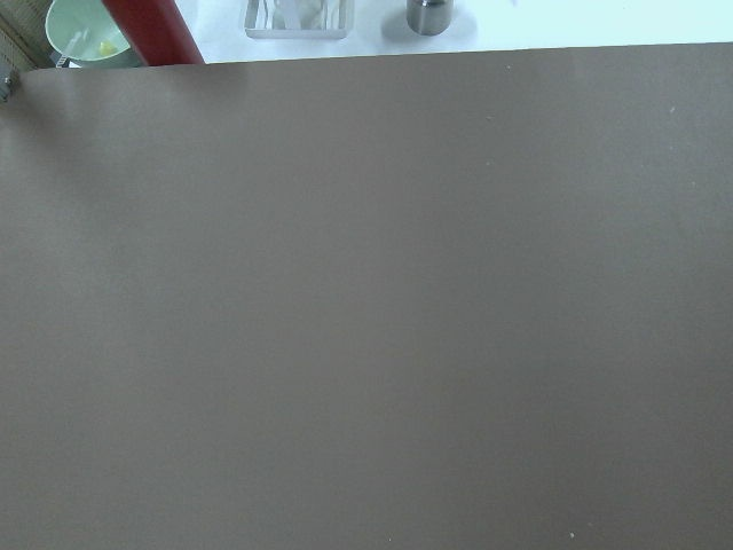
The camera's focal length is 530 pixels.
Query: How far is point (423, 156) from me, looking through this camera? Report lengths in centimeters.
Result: approximately 51.3 cm
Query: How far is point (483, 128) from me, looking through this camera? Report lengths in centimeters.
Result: approximately 52.0 cm
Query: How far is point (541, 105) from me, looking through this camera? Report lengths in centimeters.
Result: approximately 52.5 cm
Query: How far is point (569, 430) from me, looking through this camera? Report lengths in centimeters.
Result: approximately 43.4 cm
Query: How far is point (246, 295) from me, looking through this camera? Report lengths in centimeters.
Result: approximately 48.0 cm
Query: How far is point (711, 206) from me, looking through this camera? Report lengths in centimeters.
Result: approximately 48.5 cm
